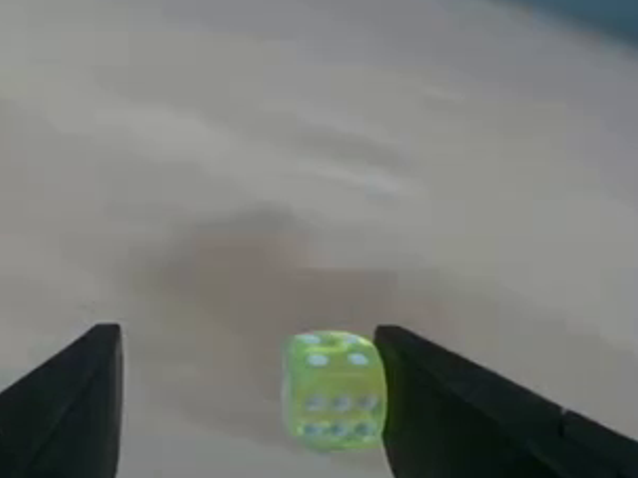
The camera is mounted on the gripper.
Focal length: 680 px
Looking through the camera, the point at (274, 66) is about 245 mm away.
Looking through the camera, the point at (78, 300) is about 234 mm away.
Looking through the camera, the small yellow-green die near (333, 388) is about 107 mm away.
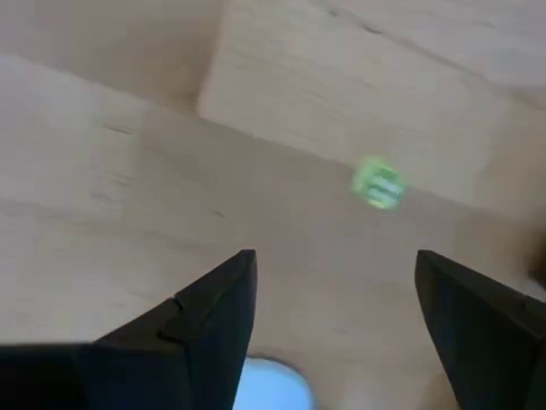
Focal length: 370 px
Looking through the camera, the tiny green die near (378, 183) is about 146 mm away.
Looking through the camera, the point at (166, 292) is about 158 mm away.
Looking through the camera, the point at (48, 141) is about 128 mm away.
